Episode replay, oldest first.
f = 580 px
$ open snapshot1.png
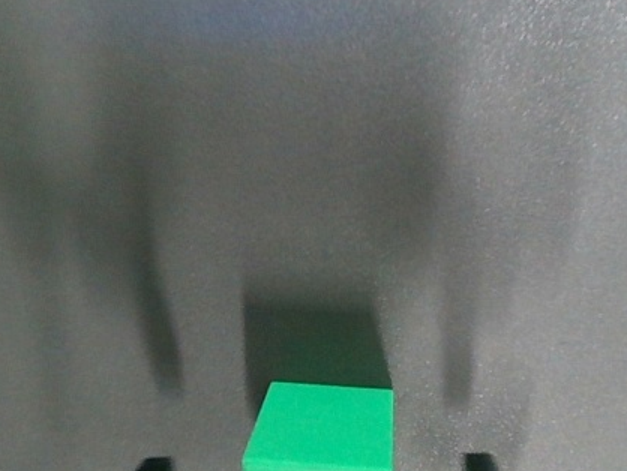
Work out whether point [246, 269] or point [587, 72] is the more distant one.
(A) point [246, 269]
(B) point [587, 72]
(A)
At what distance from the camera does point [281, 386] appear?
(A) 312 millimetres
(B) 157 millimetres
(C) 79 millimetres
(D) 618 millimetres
(B)
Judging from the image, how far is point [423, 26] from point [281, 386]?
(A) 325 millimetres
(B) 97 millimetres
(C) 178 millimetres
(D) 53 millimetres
(B)
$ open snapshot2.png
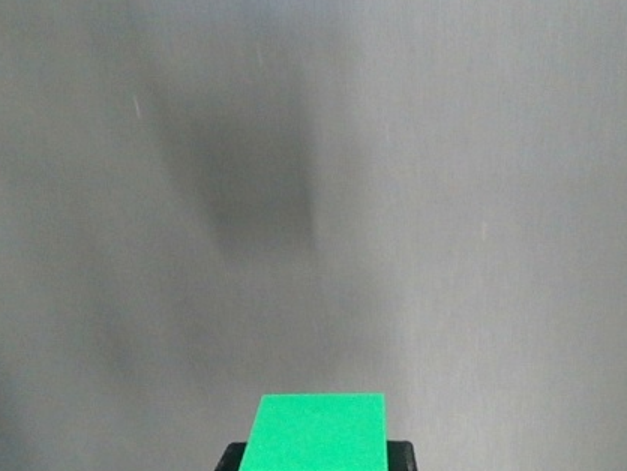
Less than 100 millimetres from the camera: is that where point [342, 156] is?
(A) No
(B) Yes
(A)
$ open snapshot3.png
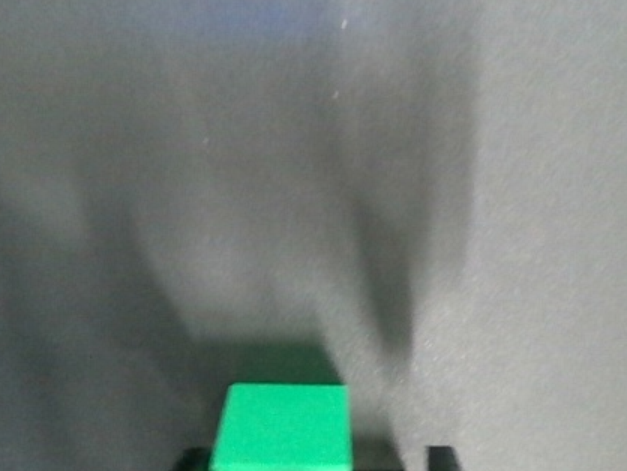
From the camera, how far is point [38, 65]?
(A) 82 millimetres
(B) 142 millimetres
(B)
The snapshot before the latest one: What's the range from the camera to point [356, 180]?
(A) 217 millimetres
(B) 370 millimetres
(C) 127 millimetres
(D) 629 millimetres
(A)
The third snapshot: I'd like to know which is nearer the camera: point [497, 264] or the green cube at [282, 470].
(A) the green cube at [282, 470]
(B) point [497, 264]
(A)
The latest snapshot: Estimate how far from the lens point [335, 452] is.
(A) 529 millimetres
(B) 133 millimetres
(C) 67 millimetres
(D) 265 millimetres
(B)
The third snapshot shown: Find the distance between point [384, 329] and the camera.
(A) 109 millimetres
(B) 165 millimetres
(B)
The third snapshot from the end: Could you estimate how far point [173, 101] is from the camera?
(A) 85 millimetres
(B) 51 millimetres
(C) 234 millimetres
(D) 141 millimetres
(D)
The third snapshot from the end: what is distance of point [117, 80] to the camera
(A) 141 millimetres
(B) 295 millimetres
(A)
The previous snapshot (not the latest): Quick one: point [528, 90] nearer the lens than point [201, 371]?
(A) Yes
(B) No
(A)
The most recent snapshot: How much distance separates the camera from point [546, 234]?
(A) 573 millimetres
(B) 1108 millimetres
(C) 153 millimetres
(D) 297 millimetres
(C)
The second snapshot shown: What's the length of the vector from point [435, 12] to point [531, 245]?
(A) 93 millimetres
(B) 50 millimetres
(A)
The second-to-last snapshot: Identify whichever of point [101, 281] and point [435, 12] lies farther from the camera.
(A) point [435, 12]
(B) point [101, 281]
(B)
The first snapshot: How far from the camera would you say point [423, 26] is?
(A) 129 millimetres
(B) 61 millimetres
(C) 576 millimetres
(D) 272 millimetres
(A)
